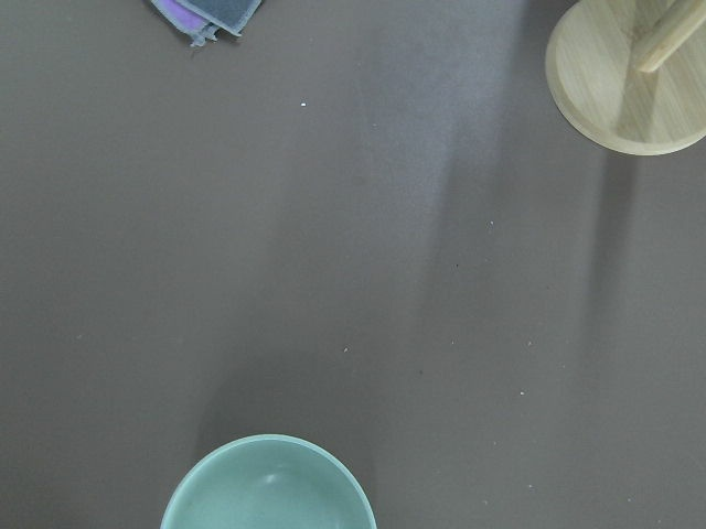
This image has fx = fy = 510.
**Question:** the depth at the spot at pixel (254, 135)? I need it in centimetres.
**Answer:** 41.9 centimeters

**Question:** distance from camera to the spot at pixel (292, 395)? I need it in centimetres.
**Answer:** 37.9 centimeters

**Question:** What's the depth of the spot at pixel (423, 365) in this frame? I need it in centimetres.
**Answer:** 38.1 centimeters

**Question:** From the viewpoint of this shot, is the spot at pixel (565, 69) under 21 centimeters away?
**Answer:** No

